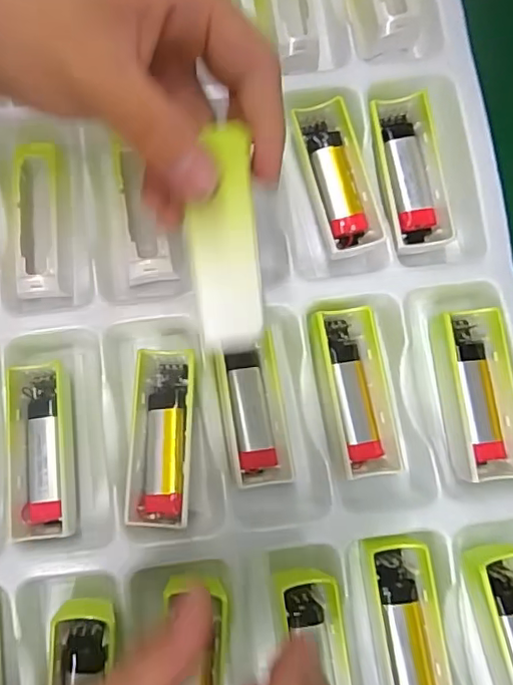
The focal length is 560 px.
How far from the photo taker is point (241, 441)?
271 millimetres

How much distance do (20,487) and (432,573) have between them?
0.630 feet

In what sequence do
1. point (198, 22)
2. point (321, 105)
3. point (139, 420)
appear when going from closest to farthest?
1. point (198, 22)
2. point (139, 420)
3. point (321, 105)

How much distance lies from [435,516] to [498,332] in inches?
3.60

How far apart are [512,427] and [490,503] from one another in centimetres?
3.7

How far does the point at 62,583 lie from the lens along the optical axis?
0.864ft

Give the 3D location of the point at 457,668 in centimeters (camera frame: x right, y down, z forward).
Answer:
(9.0, 14.9, 28.3)

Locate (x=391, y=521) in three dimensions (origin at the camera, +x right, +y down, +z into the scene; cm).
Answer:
(6.0, 8.1, 27.4)

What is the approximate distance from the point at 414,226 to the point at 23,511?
0.24m

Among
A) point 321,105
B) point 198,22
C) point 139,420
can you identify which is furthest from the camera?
point 321,105

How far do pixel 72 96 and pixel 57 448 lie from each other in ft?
0.52

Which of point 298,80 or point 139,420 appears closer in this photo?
point 139,420

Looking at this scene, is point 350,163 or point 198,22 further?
point 350,163

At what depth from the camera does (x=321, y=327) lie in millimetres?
281

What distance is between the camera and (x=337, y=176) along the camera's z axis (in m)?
0.30

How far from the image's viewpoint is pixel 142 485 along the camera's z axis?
0.25 m

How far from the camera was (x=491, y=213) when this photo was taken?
0.30 meters

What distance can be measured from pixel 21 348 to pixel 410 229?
0.684 ft

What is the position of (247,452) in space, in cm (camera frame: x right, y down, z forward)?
(-0.5, 5.1, 26.9)

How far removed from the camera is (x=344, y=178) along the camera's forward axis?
29.6 cm

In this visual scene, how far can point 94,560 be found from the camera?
24.6 centimetres

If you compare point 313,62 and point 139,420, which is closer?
point 139,420

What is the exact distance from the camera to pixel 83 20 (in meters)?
0.17
